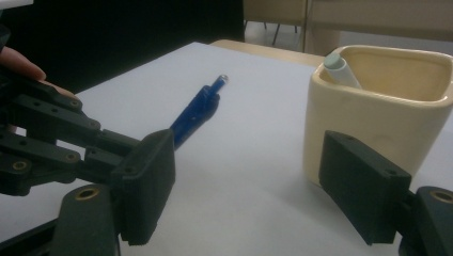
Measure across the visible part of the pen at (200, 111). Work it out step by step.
Actual size ≈ 1.3 cm
Endpoints: (190, 103), (208, 118)
Size in pixels = √((208 - 190)² + (118 - 103)²) = 23 px
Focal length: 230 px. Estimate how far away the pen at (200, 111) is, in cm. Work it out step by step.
Distance from the camera = focal length × actual size / size in pixels = 230 × 1.3 / 23 = 13.0 cm
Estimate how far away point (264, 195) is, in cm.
22.4
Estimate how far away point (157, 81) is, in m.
0.455
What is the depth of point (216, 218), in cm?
21.2
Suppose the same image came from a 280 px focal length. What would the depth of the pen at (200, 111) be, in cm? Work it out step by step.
Distance from the camera = focal length × actual size / size in pixels = 280 × 1.3 / 23 = 15.8 cm
